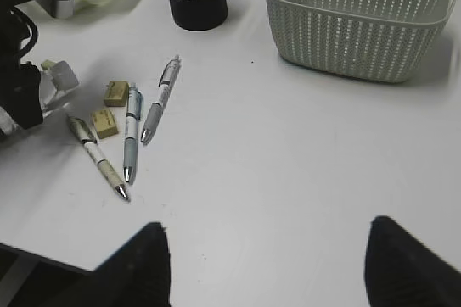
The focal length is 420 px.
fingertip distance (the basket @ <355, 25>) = 37cm
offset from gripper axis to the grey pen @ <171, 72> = Left by 11cm, down by 4cm
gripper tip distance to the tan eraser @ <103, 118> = 39cm
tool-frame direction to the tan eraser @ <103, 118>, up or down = Down
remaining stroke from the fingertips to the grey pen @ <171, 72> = 41cm
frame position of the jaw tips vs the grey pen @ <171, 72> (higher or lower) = Lower
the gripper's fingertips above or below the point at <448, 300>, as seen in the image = Above
